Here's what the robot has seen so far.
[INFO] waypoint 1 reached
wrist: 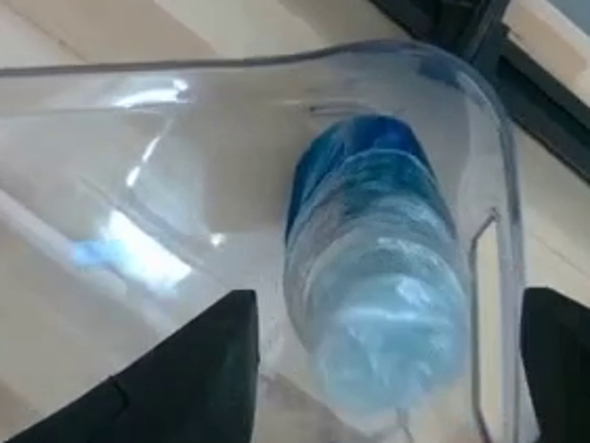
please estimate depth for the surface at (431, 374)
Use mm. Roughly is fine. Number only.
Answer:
112
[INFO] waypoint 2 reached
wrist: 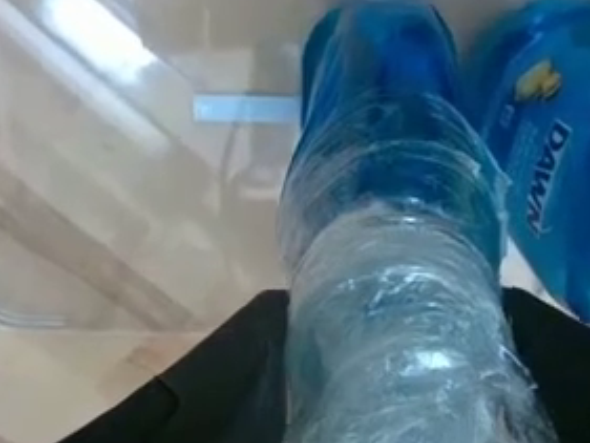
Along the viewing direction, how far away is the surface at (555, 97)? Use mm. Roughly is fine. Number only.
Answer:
169
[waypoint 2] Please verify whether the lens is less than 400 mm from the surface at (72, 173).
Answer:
Yes
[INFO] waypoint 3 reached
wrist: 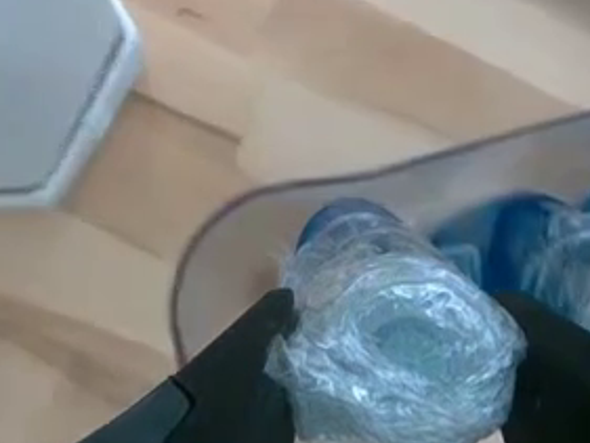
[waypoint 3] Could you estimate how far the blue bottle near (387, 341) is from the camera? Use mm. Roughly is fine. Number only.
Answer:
86
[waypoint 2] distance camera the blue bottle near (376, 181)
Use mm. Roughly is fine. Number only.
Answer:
106
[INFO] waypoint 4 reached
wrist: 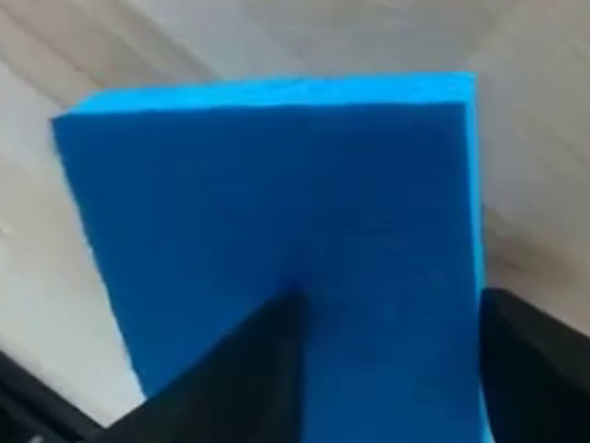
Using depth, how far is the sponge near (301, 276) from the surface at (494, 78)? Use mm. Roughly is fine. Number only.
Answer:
38
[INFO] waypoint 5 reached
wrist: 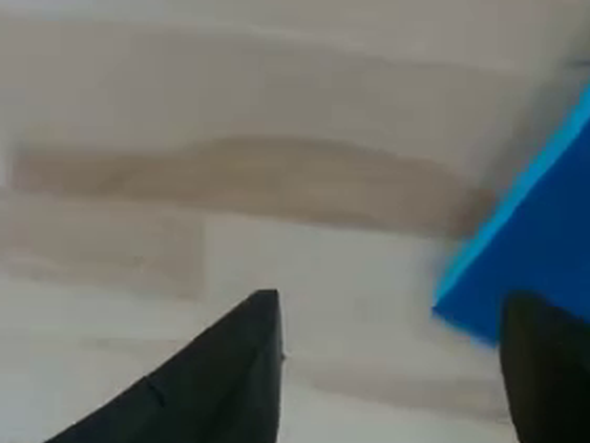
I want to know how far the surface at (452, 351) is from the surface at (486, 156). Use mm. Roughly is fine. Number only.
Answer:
60
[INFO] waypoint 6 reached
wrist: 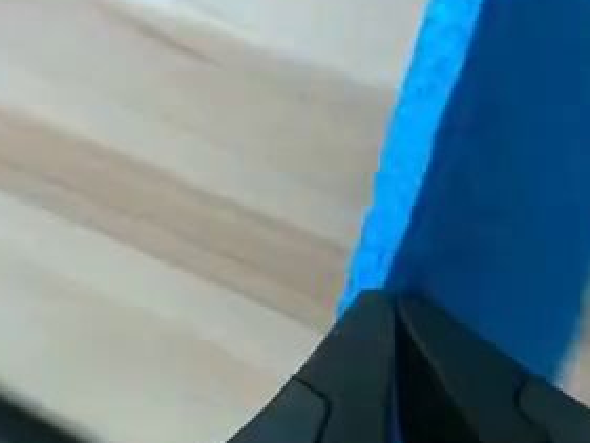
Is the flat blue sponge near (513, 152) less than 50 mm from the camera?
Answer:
No
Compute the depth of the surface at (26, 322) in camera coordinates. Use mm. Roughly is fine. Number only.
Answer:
222
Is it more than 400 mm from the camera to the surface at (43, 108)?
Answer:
No
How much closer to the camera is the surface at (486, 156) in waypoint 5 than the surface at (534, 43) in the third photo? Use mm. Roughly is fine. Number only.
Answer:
121
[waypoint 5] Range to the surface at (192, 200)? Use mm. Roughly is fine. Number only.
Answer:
172
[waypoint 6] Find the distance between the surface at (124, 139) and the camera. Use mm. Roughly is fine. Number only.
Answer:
196
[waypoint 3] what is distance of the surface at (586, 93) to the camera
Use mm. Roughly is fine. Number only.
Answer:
278
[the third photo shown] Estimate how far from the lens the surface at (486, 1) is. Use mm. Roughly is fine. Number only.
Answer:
281
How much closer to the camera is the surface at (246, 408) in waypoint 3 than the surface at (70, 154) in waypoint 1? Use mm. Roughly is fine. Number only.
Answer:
211
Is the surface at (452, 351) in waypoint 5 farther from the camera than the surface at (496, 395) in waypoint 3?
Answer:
Yes
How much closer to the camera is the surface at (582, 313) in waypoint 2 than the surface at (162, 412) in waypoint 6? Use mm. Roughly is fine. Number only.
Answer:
54
